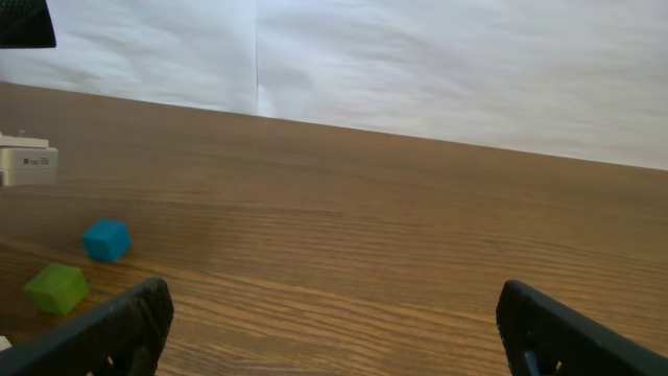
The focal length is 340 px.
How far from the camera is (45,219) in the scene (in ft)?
1.190

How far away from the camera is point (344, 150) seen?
553 mm

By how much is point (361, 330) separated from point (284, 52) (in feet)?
1.546

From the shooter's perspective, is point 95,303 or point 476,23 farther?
point 476,23

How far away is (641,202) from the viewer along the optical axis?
49.3 centimetres

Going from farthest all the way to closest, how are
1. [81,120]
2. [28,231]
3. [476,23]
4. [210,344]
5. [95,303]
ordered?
[81,120] → [476,23] → [28,231] → [95,303] → [210,344]

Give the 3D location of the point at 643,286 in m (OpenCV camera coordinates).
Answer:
(0.318, 0.097, 0.348)

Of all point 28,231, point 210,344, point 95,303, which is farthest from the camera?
point 28,231

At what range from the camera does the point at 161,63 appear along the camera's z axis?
0.620m

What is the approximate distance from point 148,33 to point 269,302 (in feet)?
1.792

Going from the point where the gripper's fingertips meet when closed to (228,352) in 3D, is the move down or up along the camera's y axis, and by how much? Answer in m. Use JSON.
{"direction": "down", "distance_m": 0.090}

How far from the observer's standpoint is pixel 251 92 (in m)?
0.626

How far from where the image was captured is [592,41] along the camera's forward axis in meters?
0.498

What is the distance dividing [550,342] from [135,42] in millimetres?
730

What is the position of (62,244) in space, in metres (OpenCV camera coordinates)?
(-0.267, 0.053, 0.335)

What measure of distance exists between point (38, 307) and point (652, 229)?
0.670m

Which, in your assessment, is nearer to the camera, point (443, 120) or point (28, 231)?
point (28, 231)

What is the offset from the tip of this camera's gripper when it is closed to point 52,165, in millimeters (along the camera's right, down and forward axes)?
(-190, -48, 130)

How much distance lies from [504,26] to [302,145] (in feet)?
1.163

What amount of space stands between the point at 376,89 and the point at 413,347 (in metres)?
0.436

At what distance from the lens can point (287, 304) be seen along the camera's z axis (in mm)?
297

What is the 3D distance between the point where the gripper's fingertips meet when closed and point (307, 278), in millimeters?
232

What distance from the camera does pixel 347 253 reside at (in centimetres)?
35.9

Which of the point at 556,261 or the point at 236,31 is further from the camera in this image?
the point at 236,31

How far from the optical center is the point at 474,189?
486 millimetres

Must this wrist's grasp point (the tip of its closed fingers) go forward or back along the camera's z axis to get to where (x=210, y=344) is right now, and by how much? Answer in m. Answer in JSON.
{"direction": "forward", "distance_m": 0.160}

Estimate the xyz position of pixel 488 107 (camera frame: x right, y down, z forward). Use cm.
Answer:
(26.4, -14.3, 57.5)
